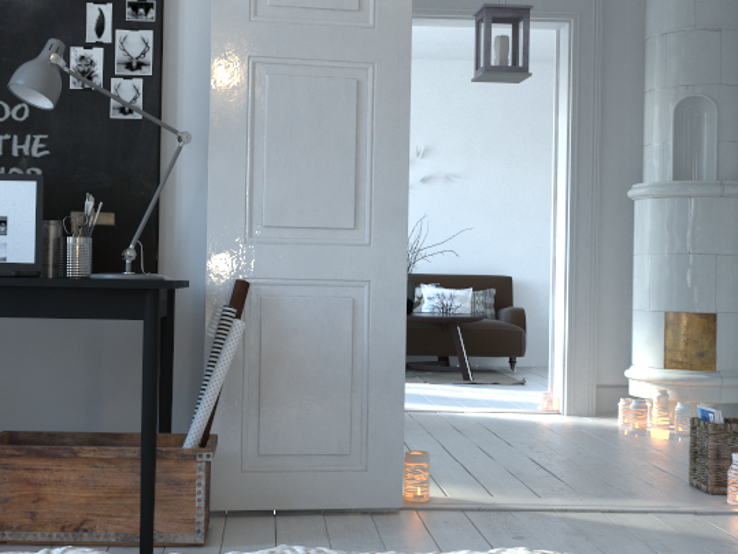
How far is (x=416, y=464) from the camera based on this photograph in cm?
418

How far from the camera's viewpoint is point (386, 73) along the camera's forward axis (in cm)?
401

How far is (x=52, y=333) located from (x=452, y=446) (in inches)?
91.1

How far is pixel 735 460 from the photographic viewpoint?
4.31m

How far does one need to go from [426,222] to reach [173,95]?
23.7 feet

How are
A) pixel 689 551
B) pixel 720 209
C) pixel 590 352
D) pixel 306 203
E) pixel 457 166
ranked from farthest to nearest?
pixel 457 166 → pixel 590 352 → pixel 720 209 → pixel 306 203 → pixel 689 551

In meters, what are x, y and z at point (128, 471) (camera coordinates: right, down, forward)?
(-0.68, 0.55, 3.43)

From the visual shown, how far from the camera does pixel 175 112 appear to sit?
403 cm

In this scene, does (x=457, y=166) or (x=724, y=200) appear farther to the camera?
(x=457, y=166)

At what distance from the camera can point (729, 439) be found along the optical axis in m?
4.60

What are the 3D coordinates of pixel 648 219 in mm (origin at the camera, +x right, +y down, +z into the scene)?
(1553, -321, 6846)

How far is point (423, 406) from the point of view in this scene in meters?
7.36

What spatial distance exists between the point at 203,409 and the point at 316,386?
1.56 ft

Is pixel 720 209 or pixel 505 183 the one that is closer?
pixel 720 209

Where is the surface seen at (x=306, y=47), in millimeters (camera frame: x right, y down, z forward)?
(-206, -749, 3940)

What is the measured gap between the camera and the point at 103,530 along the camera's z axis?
11.2 feet

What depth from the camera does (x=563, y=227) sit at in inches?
286

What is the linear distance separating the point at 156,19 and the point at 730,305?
390cm

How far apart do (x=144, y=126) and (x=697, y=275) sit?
3.72 metres

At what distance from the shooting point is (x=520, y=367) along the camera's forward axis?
36.6 feet

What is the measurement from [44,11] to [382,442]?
181 cm

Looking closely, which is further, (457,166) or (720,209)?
(457,166)

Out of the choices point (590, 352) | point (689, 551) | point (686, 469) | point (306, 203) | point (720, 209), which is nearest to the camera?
point (689, 551)
